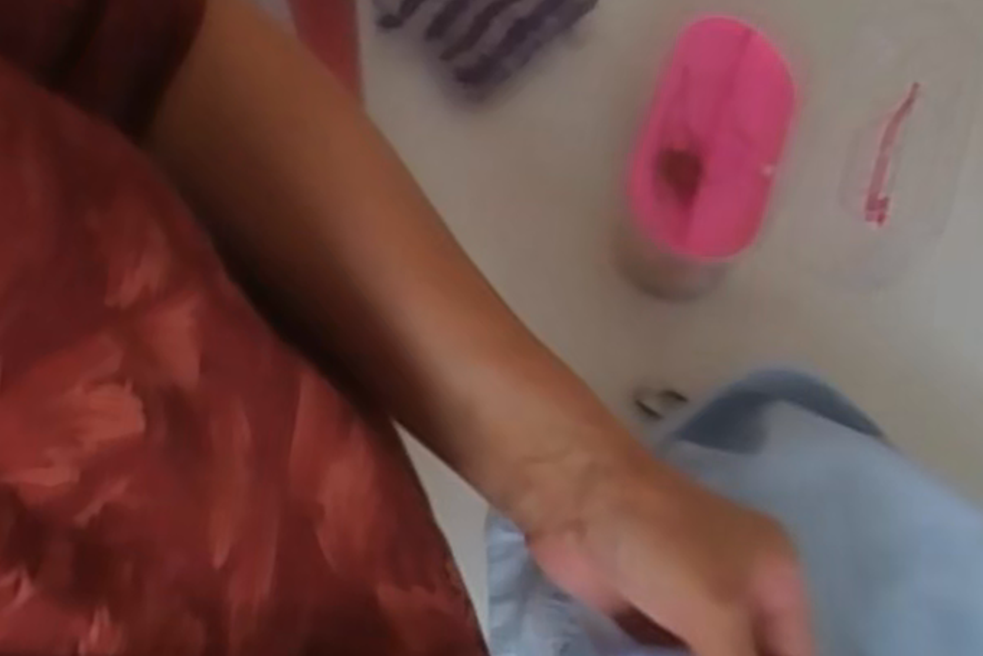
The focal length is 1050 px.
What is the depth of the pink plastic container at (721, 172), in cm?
54.4
